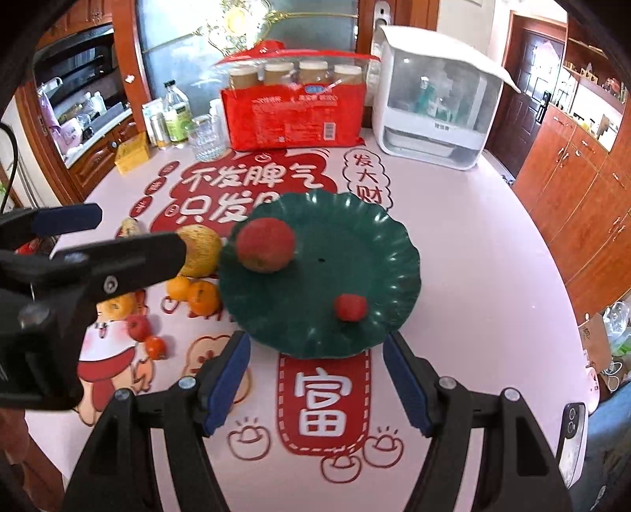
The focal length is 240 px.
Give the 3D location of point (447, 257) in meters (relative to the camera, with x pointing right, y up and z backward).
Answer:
(0.190, 0.020, -0.312)

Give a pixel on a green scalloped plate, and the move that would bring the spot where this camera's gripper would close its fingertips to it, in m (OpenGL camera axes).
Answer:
(355, 228), offset (0.052, 0.095, -0.191)

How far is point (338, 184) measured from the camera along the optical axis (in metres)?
0.397

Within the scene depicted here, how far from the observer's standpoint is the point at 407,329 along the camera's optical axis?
0.832 ft

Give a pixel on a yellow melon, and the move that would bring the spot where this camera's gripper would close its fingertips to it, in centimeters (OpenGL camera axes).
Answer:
(201, 251), offset (-13.2, 5.9, -12.5)

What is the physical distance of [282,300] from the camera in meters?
0.265

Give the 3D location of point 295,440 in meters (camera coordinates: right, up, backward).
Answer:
(-0.019, -0.162, -0.188)

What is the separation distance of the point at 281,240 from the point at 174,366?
7.43 inches

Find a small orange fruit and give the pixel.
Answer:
(155, 347)

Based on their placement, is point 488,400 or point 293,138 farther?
point 293,138

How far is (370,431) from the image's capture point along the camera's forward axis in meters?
0.193

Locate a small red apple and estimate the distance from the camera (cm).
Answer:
[138,327], 21.8 cm

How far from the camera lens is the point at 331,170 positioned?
42.3 centimetres

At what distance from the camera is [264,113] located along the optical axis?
1.272 ft

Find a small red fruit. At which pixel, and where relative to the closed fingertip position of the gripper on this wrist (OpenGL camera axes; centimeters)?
(350,307), offset (3.2, 0.0, -10.5)

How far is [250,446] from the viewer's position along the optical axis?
7.17 inches

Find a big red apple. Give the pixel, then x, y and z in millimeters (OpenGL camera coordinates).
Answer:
(265,243), at (-52, 28, -244)

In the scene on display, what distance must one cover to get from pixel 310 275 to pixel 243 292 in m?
0.080

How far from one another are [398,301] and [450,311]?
0.277 ft

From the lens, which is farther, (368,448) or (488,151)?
(488,151)

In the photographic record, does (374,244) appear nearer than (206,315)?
No

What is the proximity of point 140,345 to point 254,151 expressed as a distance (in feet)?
1.437

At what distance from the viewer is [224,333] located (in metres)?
0.248
